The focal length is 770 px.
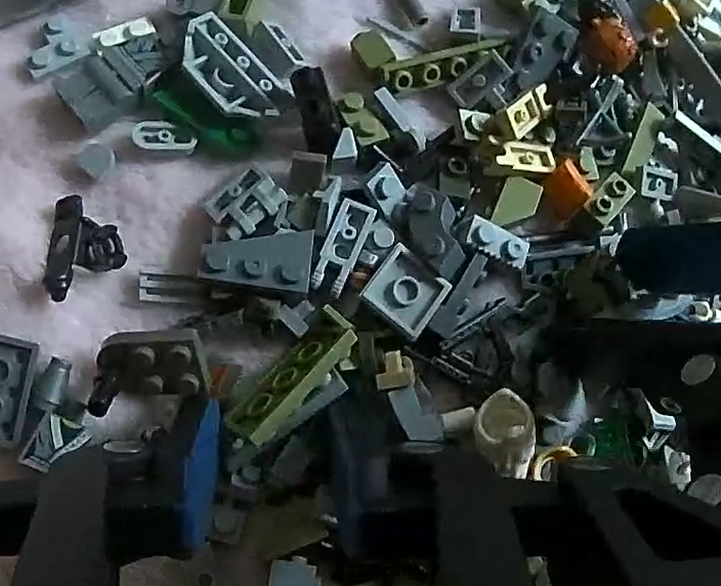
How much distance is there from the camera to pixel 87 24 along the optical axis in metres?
0.184

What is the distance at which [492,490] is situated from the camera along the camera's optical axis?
92 mm

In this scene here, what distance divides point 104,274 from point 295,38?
0.079 m

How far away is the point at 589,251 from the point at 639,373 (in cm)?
4.5

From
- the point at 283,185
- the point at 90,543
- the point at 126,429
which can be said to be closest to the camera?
the point at 90,543

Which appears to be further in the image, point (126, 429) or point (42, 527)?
point (126, 429)

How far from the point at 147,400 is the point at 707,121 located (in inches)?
6.90

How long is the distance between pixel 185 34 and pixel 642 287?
0.417 feet

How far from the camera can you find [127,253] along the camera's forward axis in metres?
0.172

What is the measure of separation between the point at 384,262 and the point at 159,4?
0.092 m

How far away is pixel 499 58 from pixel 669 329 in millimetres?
83

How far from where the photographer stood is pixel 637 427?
0.181m

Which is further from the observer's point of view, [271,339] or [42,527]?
[271,339]

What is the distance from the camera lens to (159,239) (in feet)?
0.573

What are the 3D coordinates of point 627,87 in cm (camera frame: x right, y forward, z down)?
(7.8, 20.7, -5.8)

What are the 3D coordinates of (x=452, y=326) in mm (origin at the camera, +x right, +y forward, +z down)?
(21, 177, 8)

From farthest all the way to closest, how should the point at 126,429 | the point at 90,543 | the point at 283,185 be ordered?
the point at 283,185 → the point at 126,429 → the point at 90,543

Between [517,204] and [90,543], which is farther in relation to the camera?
[517,204]

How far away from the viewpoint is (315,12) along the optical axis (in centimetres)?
19.7

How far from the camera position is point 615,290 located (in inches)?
7.26

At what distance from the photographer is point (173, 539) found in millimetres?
92

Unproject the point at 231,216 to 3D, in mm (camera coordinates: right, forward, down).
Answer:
(-29, 173, -17)

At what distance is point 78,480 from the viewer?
88 millimetres
